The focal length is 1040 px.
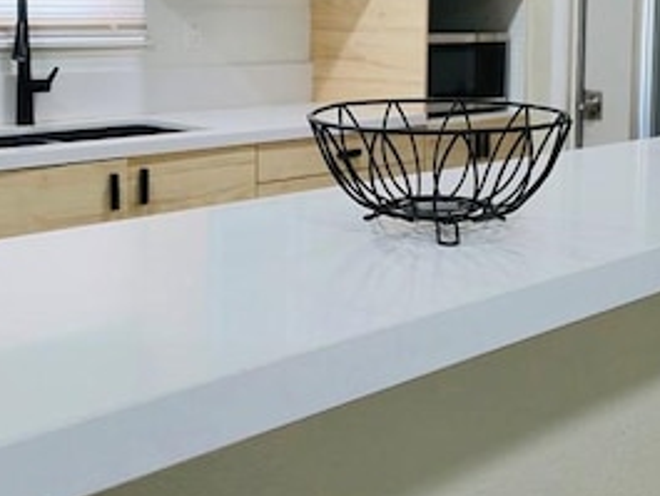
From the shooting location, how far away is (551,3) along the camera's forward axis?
13.4ft

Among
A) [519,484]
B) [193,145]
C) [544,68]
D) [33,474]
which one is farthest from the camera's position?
[544,68]

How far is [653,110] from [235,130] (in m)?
1.32

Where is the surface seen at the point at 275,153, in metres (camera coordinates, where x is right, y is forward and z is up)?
(-0.17, 3.30, 0.30)

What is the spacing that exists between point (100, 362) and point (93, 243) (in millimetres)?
356

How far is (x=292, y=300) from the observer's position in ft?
2.66

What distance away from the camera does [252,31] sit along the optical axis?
3977 mm

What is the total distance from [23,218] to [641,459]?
1.86 m

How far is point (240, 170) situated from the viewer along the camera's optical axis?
10.5 ft

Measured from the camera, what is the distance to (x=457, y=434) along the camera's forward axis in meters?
1.10

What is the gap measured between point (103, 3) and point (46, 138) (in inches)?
24.7

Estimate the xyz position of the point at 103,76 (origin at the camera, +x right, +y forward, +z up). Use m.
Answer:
(-0.77, 3.56, 0.59)

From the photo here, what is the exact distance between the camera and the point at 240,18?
3.93m

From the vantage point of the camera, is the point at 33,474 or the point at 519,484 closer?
the point at 33,474

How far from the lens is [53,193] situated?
2.79 meters

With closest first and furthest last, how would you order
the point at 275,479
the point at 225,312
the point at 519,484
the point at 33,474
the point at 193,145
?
1. the point at 33,474
2. the point at 225,312
3. the point at 275,479
4. the point at 519,484
5. the point at 193,145

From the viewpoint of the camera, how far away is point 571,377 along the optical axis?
122 cm

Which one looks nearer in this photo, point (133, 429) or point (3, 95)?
point (133, 429)

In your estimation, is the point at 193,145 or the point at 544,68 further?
the point at 544,68

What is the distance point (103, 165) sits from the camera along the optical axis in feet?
9.44

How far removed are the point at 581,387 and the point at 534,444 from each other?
0.33ft

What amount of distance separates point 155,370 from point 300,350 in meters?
0.09

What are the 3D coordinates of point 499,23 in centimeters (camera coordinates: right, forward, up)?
(72, 428, 95)
